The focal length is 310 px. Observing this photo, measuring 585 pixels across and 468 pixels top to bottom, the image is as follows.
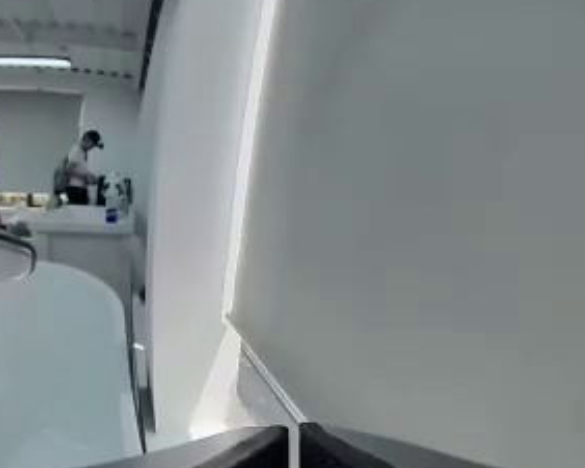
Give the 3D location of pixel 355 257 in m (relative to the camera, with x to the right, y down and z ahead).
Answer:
(0.070, 0.026, 0.341)

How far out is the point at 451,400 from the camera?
214mm

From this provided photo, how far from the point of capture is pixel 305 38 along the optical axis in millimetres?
498

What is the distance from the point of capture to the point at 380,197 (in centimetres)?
31.9

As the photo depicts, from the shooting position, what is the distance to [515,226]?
0.645ft

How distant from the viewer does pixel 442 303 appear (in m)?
0.240

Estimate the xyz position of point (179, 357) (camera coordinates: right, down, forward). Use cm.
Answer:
(-25.9, 27.8, 65.4)

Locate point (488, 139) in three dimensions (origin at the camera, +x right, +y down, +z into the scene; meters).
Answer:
(0.152, -0.076, 0.221)

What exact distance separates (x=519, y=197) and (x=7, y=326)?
1337mm

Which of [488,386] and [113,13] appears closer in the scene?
[488,386]

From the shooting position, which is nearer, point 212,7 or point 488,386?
point 488,386

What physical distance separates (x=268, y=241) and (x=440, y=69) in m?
0.369

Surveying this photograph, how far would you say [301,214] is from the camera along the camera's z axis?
452mm

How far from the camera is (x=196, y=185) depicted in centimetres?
62.1

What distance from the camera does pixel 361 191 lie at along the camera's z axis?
1.135ft

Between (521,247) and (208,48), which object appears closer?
(521,247)

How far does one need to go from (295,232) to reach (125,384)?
573 mm

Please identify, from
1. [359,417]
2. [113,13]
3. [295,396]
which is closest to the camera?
[359,417]

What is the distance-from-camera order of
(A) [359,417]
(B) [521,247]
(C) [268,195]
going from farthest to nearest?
(C) [268,195] > (A) [359,417] > (B) [521,247]

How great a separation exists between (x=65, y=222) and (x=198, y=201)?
1.276 metres

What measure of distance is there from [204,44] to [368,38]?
381mm

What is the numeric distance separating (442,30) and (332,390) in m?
0.402

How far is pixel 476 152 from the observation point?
22.9 cm
